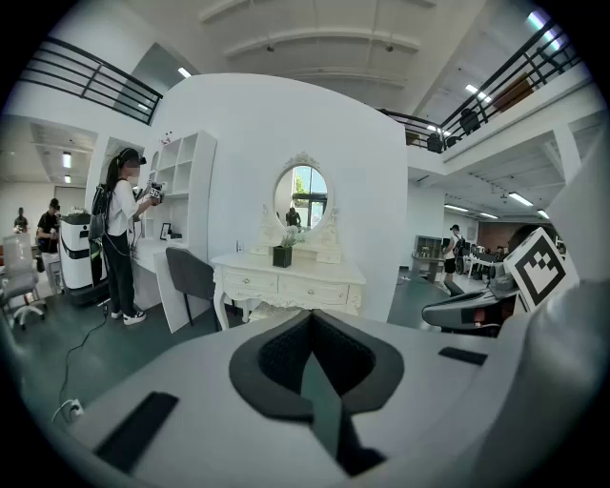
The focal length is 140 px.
As far as I can tell, the spot at (x=295, y=239) is 85.9cm from the camera.
Between the spot at (x=328, y=270) and the spot at (x=310, y=127), the one lying at greater depth is the spot at (x=310, y=127).
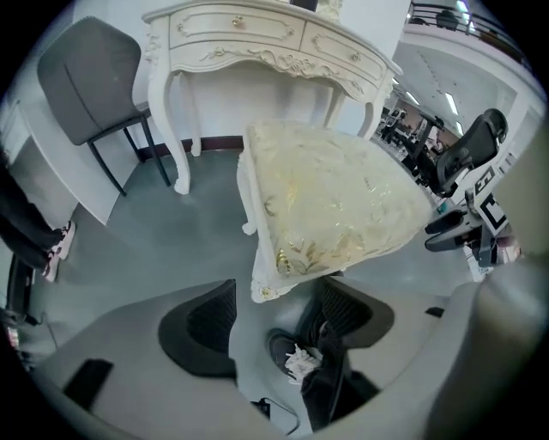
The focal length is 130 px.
As far as I can tell, the spot at (x=205, y=138) is 74.5cm from the camera.
Between the spot at (x=251, y=303) and the spot at (x=175, y=235), the one lying at greater depth is the spot at (x=175, y=235).
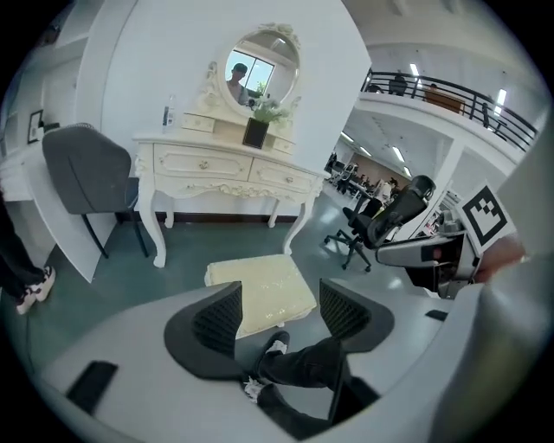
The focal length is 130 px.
As far as I can tell, the stool seen at (x=260, y=290) is 40.0cm from the camera.
Between the spot at (x=181, y=242) and the spot at (x=165, y=160), the one lying at greater depth is the spot at (x=181, y=242).
